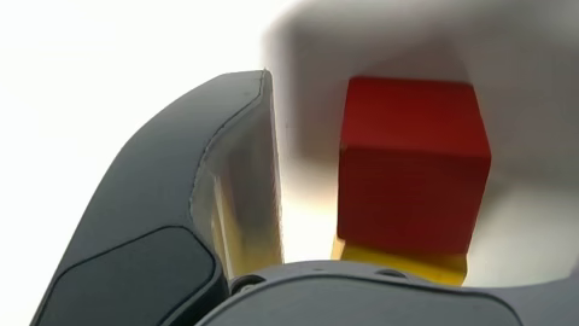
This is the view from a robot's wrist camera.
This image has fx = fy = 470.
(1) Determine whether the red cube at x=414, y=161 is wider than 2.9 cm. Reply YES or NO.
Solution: YES.
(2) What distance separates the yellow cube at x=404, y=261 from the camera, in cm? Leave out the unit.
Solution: 14.9
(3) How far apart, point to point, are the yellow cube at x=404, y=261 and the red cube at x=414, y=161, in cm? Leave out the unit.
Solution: 3.9
